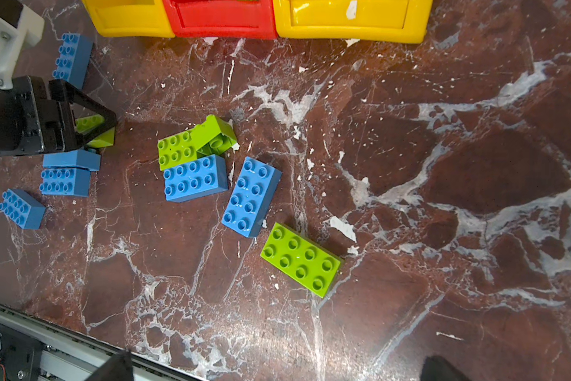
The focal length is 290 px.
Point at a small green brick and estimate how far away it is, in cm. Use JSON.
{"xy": [293, 254], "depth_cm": 24.6}
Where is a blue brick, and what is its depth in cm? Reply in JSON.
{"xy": [255, 187], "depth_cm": 26.4}
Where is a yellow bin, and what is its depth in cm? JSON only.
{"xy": [313, 13], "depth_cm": 23.8}
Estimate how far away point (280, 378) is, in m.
0.260
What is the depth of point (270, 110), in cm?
29.0
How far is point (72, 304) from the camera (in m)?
0.372
